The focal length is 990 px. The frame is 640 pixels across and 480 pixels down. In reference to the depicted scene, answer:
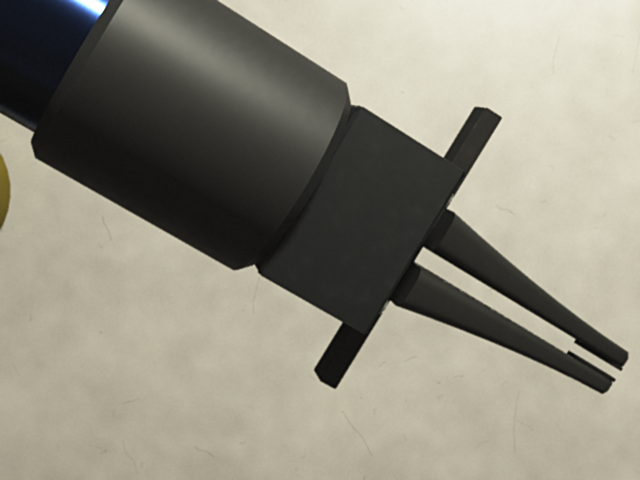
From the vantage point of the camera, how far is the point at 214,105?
0.794ft

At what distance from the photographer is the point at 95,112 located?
0.238 meters

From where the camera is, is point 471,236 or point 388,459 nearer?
point 471,236

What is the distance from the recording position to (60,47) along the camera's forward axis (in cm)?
23.9

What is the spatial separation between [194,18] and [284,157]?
0.041 metres

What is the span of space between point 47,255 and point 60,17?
0.314 m

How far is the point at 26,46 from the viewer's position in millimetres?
238

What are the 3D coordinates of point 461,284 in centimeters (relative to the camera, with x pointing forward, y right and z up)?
(53.5, 7.6, -2.4)

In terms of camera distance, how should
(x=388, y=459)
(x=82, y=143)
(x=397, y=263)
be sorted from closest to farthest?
(x=82, y=143)
(x=397, y=263)
(x=388, y=459)

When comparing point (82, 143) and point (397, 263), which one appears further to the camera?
point (397, 263)

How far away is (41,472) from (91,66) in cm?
35.2

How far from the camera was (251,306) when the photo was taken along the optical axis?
53.4 cm

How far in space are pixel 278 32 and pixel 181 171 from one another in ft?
1.011

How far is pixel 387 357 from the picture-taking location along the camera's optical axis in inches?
21.03

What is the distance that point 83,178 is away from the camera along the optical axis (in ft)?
0.840

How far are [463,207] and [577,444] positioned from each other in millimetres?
141

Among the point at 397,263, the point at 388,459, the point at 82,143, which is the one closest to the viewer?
the point at 82,143

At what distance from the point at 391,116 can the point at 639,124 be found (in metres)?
0.135

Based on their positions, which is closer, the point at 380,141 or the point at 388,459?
the point at 380,141

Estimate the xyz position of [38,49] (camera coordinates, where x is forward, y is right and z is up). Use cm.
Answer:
(23.8, -6.7, 4.6)

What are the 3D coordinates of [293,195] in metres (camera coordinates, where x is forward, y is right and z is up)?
(0.249, -0.007, 0.011)

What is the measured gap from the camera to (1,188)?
20.29 inches

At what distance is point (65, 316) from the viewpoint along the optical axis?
533 millimetres
